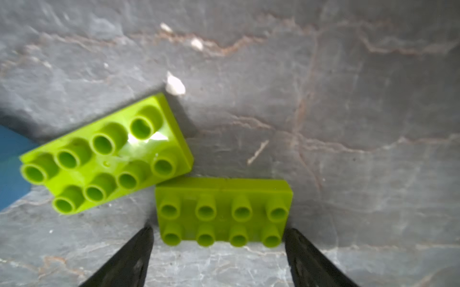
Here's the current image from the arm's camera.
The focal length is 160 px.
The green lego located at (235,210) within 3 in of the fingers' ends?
Yes
